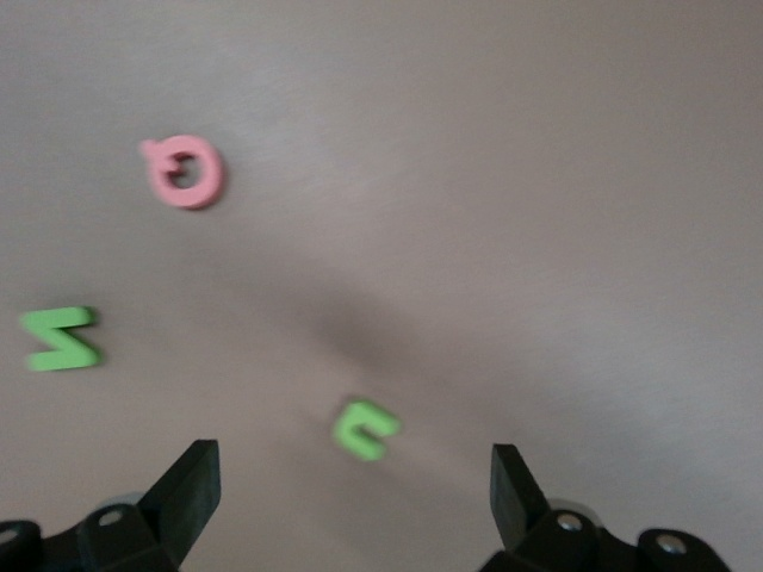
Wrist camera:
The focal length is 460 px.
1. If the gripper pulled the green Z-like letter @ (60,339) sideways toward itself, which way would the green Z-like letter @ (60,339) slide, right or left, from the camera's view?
right
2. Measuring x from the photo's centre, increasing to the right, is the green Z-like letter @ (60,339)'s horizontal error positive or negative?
negative
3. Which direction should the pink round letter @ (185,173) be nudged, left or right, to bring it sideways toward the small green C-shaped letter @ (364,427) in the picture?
right
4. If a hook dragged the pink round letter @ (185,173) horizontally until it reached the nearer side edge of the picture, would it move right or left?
left
